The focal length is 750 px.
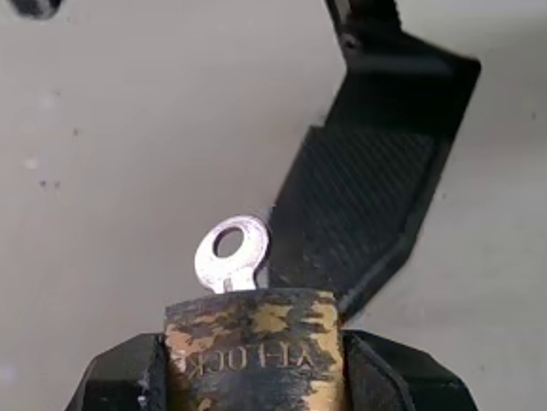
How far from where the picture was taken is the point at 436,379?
0.261 ft

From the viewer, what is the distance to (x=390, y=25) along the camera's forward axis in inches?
5.98

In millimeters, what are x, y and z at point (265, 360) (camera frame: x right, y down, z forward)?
(-1, 20, 94)

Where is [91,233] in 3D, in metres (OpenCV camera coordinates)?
(-0.060, 0.009, 0.244)

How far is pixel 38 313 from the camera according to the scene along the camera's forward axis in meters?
0.219

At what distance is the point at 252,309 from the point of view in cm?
9.8

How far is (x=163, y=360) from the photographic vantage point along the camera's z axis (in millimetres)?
95

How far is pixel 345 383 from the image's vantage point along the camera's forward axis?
0.094 metres

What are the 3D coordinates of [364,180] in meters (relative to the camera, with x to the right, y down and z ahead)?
(0.016, -0.004, 0.137)

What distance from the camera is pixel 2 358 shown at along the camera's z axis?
0.207 meters

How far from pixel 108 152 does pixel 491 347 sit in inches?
5.76

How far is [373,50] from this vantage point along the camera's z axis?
15.3 cm

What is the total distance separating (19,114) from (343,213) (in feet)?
0.627

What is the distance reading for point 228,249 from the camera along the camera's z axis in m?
0.139
